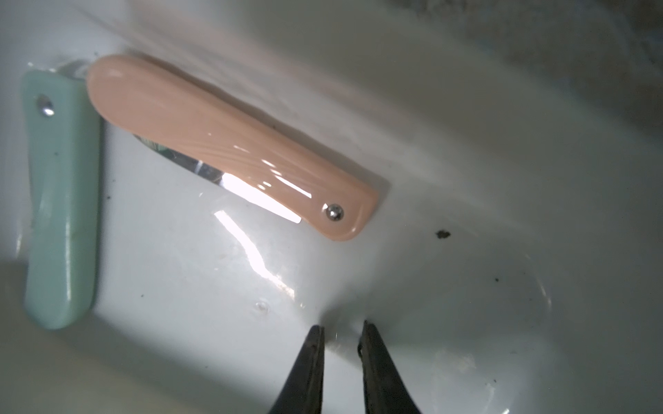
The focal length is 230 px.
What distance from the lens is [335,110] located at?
0.079 metres

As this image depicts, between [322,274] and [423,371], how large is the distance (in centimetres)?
6.0

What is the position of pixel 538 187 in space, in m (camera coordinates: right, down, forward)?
(0.071, -0.006, 0.081)

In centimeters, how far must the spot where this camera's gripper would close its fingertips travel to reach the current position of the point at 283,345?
2.5

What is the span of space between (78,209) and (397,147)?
117mm

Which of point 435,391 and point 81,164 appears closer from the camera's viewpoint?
point 81,164

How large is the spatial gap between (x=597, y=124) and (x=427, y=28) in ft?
0.206

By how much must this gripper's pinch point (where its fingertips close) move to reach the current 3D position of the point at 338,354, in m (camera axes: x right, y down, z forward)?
(0.001, 0.010, 0.006)

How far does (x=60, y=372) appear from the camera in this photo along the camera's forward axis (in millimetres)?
99

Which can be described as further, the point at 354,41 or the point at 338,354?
the point at 338,354

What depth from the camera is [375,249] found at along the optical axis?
3.48 inches

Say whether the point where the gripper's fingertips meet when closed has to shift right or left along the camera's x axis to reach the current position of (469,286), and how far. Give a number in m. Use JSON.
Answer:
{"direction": "right", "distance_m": 0.052}

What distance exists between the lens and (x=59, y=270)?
8.9cm

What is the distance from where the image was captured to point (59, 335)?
0.335ft

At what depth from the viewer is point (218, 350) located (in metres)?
0.105

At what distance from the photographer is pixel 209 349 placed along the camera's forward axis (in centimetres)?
10.5

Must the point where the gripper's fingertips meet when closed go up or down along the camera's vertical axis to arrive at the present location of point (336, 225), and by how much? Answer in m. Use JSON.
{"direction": "up", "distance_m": 0.044}

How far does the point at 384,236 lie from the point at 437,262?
0.90 inches

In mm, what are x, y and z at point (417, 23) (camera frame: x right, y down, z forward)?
(25, -52, 72)

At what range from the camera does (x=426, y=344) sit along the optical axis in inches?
3.84

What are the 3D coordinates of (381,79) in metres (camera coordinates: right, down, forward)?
(0.015, -0.038, 0.076)

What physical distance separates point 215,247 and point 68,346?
0.272 ft

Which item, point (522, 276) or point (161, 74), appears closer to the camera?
point (161, 74)

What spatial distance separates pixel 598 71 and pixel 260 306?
0.140 metres

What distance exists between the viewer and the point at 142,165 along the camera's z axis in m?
0.085
